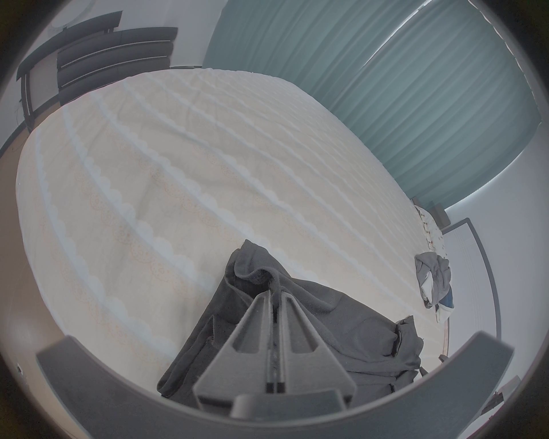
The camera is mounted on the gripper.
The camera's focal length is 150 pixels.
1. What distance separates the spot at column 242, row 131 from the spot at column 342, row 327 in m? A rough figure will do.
0.40 metres
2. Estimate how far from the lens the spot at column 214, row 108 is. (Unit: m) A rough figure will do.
0.27 metres
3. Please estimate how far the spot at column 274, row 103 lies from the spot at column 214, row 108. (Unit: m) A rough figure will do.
0.27 metres
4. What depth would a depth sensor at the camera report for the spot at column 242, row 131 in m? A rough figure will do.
0.28 metres
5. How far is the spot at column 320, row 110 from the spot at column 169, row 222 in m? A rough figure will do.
1.00 metres
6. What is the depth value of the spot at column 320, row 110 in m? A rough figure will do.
0.76 metres
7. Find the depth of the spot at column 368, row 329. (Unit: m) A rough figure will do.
0.20 metres
